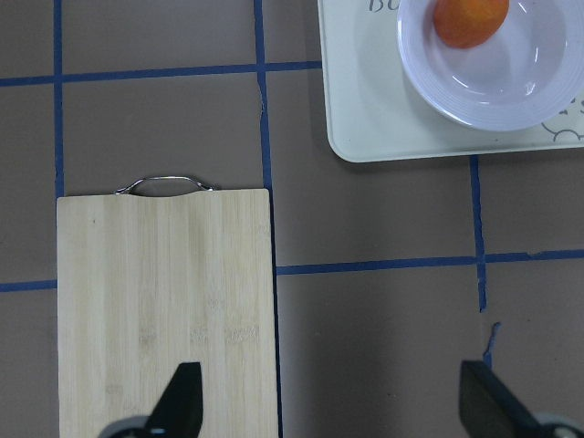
gripper to the orange at x=470, y=20 move?? left right up down fwd back
In inches, please. Roughly is fine.
7 inches to the right, 9 inches up and 12 inches forward
